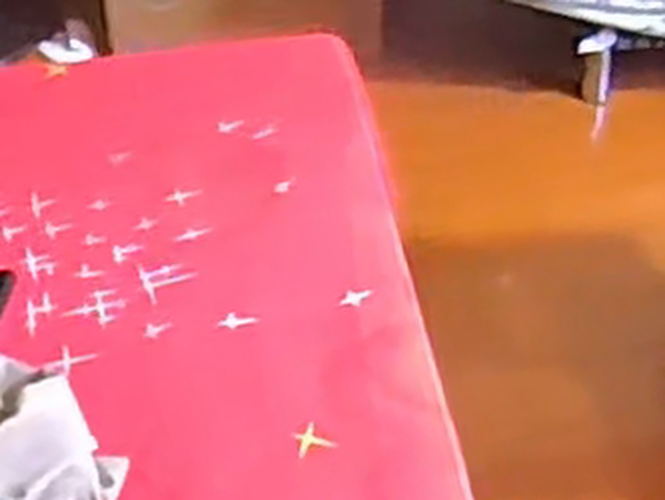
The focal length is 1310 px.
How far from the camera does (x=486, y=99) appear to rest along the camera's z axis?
212.2 centimetres

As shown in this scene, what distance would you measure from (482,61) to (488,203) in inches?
10.47

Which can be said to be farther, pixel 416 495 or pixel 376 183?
pixel 376 183

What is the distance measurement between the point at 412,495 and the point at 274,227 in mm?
277

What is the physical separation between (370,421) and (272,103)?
14.47 inches

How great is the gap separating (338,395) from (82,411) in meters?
0.170

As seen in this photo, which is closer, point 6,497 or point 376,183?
point 6,497

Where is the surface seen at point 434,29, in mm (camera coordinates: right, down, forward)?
(164, -354, 2105)

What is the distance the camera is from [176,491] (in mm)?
883

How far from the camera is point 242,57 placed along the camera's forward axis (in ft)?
4.134

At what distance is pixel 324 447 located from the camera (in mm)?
907

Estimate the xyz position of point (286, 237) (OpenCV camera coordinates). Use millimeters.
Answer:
(-34, -10, 1057)

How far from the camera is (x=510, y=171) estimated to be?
2.197 m

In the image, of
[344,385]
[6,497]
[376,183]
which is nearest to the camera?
[6,497]

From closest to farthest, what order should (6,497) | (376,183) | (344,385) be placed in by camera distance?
1. (6,497)
2. (344,385)
3. (376,183)

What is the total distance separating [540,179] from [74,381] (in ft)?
4.468

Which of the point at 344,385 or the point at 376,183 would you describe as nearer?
the point at 344,385

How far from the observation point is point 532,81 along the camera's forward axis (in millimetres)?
2076

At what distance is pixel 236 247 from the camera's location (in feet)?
3.445

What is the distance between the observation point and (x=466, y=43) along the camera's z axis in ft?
6.858

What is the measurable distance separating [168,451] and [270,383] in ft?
0.283

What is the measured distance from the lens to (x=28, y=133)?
1202mm

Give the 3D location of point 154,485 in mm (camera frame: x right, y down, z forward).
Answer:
(-112, 152, 886)
